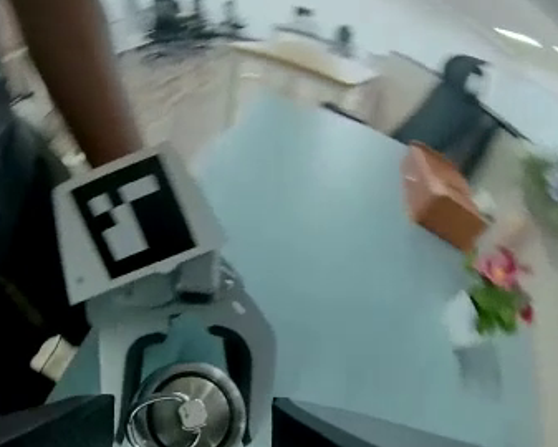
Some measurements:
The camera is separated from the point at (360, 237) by 0.44 m.
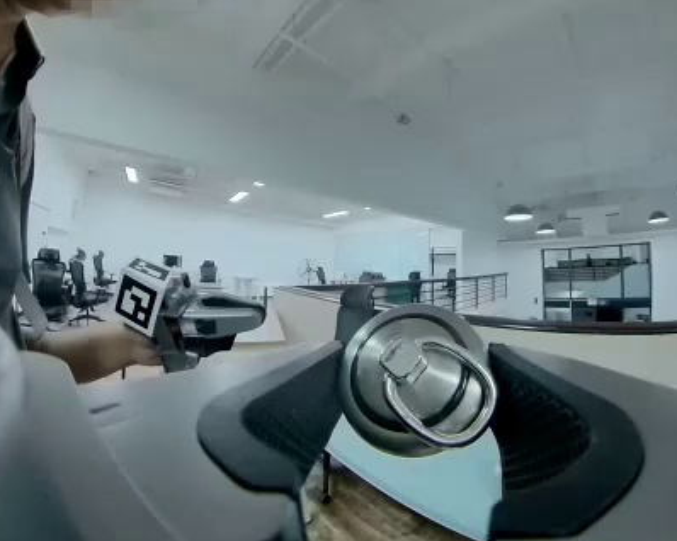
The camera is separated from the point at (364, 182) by 3.61 m.
